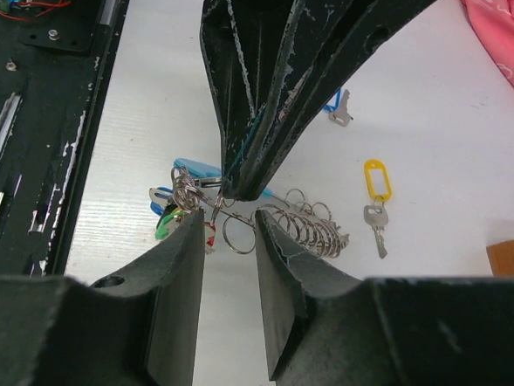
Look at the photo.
> What's the spacing between the jaw tips and the yellow tag seen at (379, 187)?
It's 0.254 meters.
